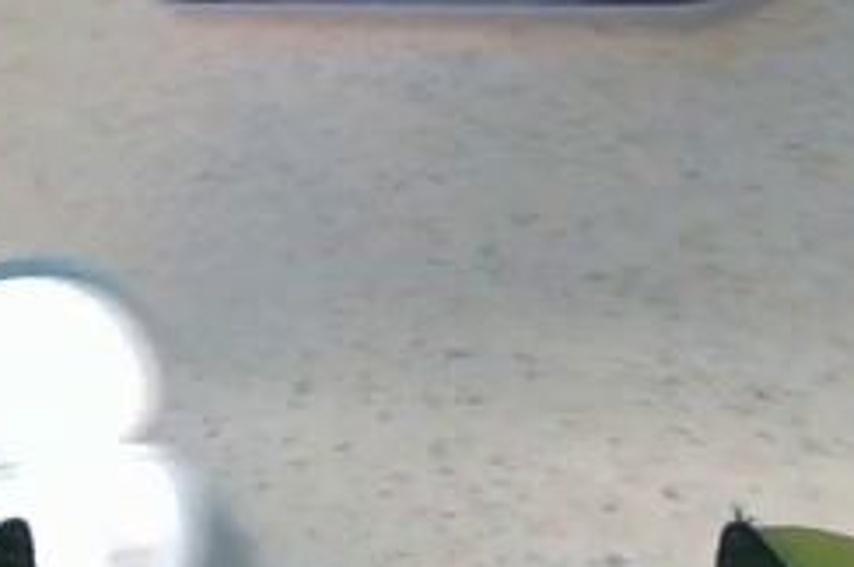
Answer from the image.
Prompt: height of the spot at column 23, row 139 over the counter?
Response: 0 cm

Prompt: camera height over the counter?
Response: 41 cm

